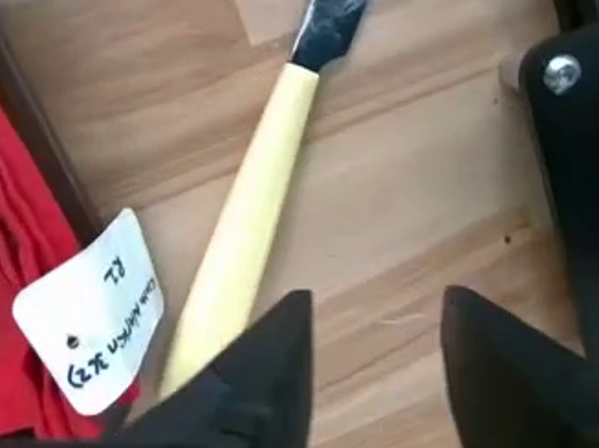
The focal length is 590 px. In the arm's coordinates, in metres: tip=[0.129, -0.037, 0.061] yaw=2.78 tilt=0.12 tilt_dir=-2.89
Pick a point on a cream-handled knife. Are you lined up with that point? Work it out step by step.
Cream-handled knife: pixel (253, 192)
Spot straight below the gripper: (329, 205)
Gap right in the picture: about -0.023 m
Gap up in the picture: about 0.006 m
Picture right, in the arm's axes = (cos(yaw), sin(yaw)) = (cos(2.78), sin(2.78)) = (-0.935, 0.354)
Picture up, in the arm's axes = (-sin(yaw), cos(yaw)) = (-0.354, -0.935)
Move = gap right * picture right + gap up * picture up = -0.023 * (-0.935, 0.354) + 0.006 * (-0.354, -0.935) = (0.019, -0.014) m
New position = tip + move = (0.129, -0.037) + (0.019, -0.014) = (0.148, -0.051) m
Distance to move = sqrt(0.019^2 + (-0.014)^2) = 0.024 m
Lined up (within 0.02 m)? 0.024 >= 0.02, so no
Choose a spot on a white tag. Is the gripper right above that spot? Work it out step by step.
White tag: pixel (94, 328)
Spot straight below the gripper: (329, 205)
Gap right in the picture: about -0.060 m
Gap up in the picture: about -0.017 m
Picture right, in the arm's axes = (cos(yaw), sin(yaw)) = (cos(2.78), sin(2.78)) = (-0.935, 0.354)
Picture up, in the arm's axes = (-sin(yaw), cos(yaw)) = (-0.354, -0.935)
Move = gap right * picture right + gap up * picture up = -0.060 * (-0.935, 0.354) + (-0.017) * (-0.354, -0.935) = (0.062, -0.005) m
New position = tip + move = (0.129, -0.037) + (0.062, -0.005) = (0.191, -0.042) m
Distance to move = sqrt(0.062^2 + (-0.005)^2) = 0.062 m
Lined up (within 0.02 m)? 0.062 >= 0.02, so no
